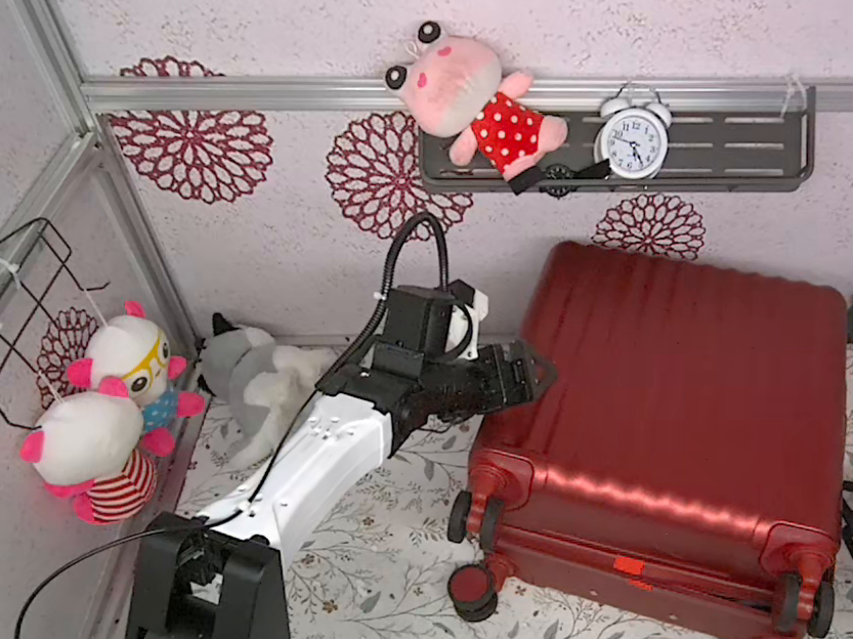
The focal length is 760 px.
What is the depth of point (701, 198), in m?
1.104
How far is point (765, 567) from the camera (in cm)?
78.7
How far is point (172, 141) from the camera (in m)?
1.010
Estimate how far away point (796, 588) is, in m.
0.747
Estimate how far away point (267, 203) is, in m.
1.081
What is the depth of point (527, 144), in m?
0.896
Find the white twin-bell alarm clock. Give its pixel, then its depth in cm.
(635, 126), 92.1 cm
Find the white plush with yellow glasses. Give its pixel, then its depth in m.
(127, 356), 0.952 m
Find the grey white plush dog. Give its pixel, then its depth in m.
(243, 367), 1.076 m
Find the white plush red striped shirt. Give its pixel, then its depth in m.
(83, 445), 0.867 m
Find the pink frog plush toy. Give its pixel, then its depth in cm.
(465, 95), 84.9 cm
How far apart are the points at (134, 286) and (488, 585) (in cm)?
69.8
